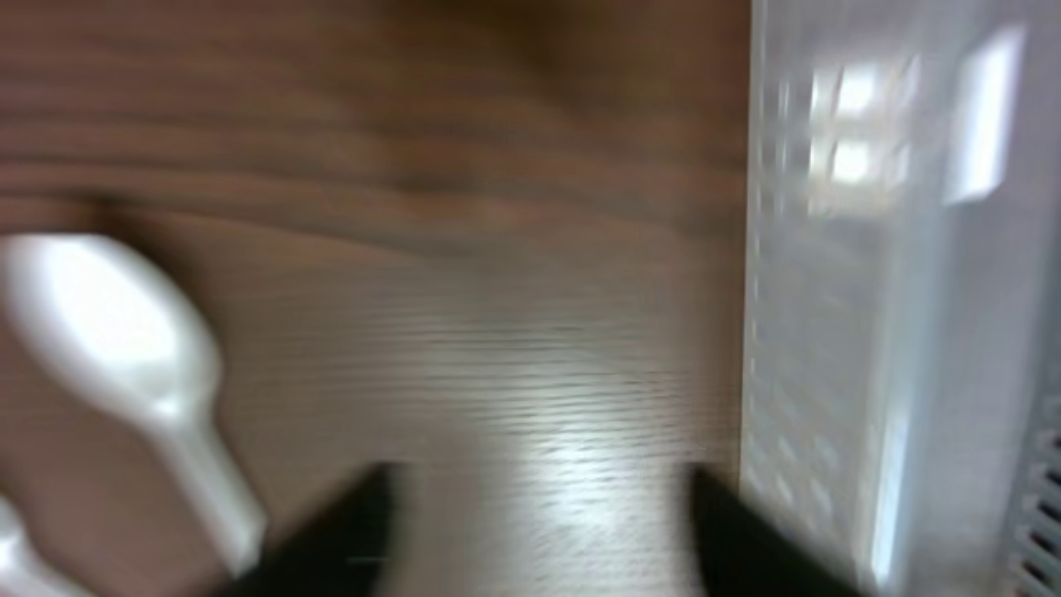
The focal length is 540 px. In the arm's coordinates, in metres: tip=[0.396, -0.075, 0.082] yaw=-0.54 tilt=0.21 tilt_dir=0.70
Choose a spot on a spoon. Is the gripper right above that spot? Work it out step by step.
Spoon: pixel (108, 324)
Where the gripper would land: (513, 330)
Offset right in the image ≈ -0.128 m
Offset up in the image ≈ 0.005 m
Image right, in the arm's axes = (cos(yaw), sin(yaw)) = (cos(-0.54), sin(-0.54)) = (0.858, -0.514)
Image up, in the arm's axes = (-sin(yaw), cos(yaw)) = (0.514, 0.858)
Move = offset right · image right + offset up · image up = -0.128 · (0.858, -0.514) + 0.005 · (0.514, 0.858) = (-0.107, 0.070) m
New position = tip + move = (0.396, -0.075) + (-0.107, 0.070) = (0.289, -0.005) m
Length of the move = √((-0.107)² + 0.070²) = 0.128 m
Lined up (within 0.02 m)? 0.128 ≥ 0.02, so no
